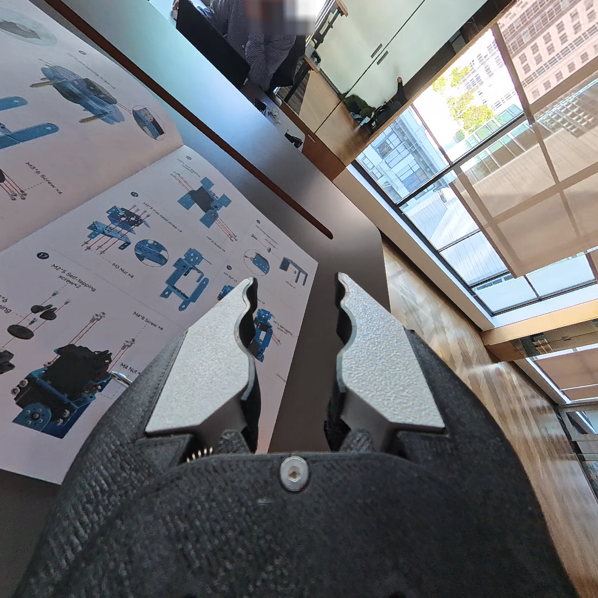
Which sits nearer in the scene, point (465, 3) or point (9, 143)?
point (9, 143)

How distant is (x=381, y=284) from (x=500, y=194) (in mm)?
4025

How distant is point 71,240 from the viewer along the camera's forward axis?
166mm

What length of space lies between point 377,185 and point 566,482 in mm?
5852

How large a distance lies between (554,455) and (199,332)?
6.941m

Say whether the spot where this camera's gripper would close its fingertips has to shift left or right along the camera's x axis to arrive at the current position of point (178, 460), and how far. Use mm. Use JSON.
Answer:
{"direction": "left", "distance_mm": 25}

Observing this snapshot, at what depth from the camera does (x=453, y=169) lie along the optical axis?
323.6 cm

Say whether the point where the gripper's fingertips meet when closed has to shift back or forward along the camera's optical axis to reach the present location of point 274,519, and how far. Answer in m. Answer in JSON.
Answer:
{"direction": "back", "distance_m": 0.109}

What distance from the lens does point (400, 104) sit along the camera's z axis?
7.716 ft

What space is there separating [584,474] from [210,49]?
8292mm

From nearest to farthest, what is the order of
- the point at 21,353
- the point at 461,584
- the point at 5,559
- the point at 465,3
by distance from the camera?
1. the point at 461,584
2. the point at 5,559
3. the point at 21,353
4. the point at 465,3

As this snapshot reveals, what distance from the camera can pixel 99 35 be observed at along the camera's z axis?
0.263m

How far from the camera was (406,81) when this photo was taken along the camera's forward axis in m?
2.365

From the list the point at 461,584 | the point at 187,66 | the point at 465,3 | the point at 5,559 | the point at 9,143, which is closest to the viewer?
the point at 461,584

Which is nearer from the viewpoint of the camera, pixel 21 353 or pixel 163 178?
pixel 21 353

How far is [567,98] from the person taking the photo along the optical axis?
8.382ft

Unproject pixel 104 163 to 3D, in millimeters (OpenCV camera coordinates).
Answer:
(-153, -107, 197)

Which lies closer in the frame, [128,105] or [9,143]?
[9,143]

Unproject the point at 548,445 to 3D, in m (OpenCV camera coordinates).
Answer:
(4.492, 2.638, 4.526)

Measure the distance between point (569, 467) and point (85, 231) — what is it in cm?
750.8

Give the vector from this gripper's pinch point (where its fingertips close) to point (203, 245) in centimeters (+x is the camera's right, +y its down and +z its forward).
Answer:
(-8.8, -3.7, 8.3)

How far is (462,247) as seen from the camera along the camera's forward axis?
4.139 m

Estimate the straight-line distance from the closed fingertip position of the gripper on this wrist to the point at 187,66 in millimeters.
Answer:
396

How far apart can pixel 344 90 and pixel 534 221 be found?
10.265 ft

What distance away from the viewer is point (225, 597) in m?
0.037

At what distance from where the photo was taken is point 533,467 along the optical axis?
3.625 m

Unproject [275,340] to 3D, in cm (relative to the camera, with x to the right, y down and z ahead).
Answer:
(-2.3, 4.1, 24.8)
